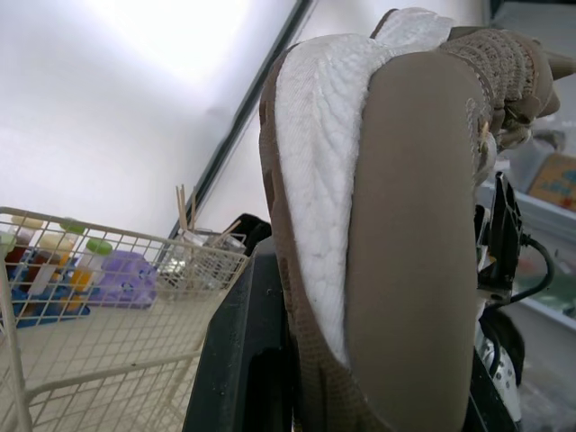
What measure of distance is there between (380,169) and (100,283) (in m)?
0.559

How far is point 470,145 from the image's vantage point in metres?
0.068

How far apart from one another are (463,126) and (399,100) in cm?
1.4

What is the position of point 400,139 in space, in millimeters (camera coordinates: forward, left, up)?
(63, -20, 14)

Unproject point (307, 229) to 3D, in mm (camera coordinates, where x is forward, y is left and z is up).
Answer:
(61, -3, -2)

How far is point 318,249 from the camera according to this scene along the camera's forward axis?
6.1 cm

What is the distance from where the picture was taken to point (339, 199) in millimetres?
62

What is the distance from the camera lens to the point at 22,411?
13.3 cm

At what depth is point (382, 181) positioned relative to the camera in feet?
0.204

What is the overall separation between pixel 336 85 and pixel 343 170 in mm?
18

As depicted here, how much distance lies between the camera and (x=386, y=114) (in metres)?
0.066

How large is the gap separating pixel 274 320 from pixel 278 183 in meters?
0.025

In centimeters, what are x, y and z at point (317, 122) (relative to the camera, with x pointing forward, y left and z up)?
(6.5, -0.5, 1.7)

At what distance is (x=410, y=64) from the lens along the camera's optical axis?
0.228ft

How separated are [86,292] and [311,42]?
540mm

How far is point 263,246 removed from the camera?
0.080 metres

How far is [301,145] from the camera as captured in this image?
6.5cm
